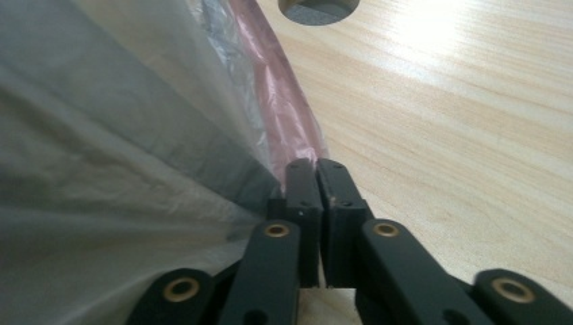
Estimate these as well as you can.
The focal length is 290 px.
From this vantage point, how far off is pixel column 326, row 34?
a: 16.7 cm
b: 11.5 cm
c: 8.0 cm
a: 16.7 cm

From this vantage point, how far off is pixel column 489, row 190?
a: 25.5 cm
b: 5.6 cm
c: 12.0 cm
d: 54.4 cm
c: 12.0 cm

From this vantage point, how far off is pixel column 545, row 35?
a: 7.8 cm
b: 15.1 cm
b: 15.1 cm

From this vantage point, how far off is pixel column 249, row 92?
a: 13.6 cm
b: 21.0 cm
a: 13.6 cm

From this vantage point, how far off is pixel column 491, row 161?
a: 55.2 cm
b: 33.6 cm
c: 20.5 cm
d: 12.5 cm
d: 12.5 cm

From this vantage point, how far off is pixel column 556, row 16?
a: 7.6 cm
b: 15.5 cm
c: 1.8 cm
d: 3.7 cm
b: 15.5 cm

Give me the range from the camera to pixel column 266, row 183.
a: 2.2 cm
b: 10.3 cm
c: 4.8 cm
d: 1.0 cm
b: 10.3 cm

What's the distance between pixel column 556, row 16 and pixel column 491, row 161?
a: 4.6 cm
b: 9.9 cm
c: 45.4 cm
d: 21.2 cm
b: 9.9 cm

